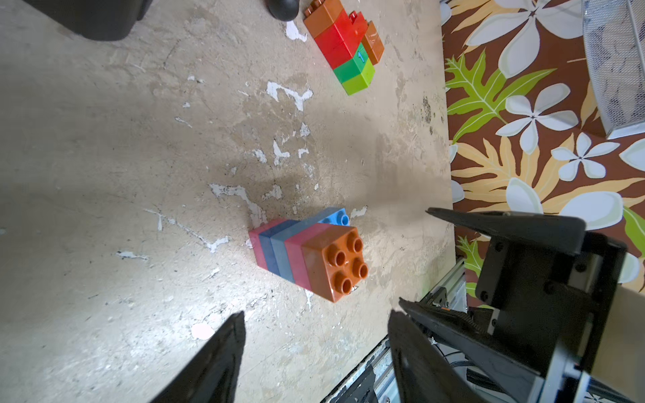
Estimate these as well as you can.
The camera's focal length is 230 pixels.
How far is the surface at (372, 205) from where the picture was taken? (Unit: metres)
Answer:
0.34
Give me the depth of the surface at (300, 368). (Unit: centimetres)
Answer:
23
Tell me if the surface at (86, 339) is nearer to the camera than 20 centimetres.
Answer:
Yes.
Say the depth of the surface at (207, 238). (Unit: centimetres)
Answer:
17
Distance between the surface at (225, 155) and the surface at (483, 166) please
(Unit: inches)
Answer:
28
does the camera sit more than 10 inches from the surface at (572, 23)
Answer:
Yes.
